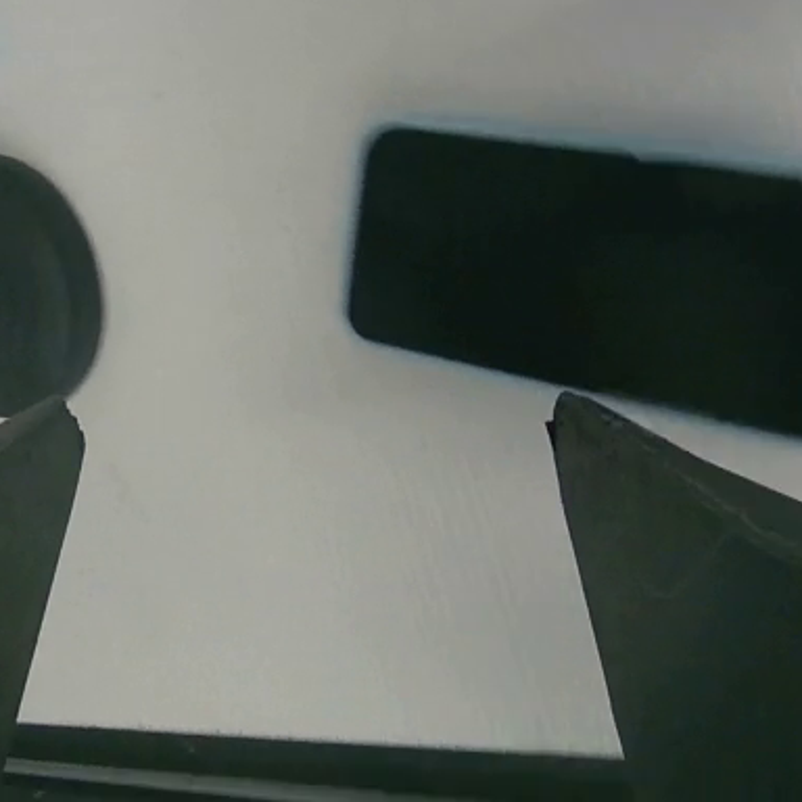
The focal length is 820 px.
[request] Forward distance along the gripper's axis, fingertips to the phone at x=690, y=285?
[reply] The fingertips would draw level with the phone at x=690, y=285 after a forward move of 6.5 cm.
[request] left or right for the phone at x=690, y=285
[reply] Relative to my fingers, the phone at x=690, y=285 is on my right.
